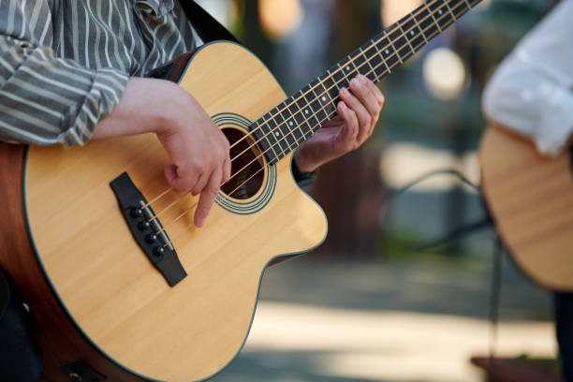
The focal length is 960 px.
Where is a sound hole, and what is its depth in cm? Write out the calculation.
Position in the image: (243, 166)
Opposite edges: (242, 131), (245, 198)
Apparent span = sqrt((245 - 242)**2 + (198 - 131)**2) = 67 px
True span ~ 9.6 cm
Distance = focal length * true span / apparent span = 960 * 9.6 / 67 = 137.6 cm
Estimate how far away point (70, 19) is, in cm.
121.5
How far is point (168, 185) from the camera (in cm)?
124.0
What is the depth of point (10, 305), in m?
1.10
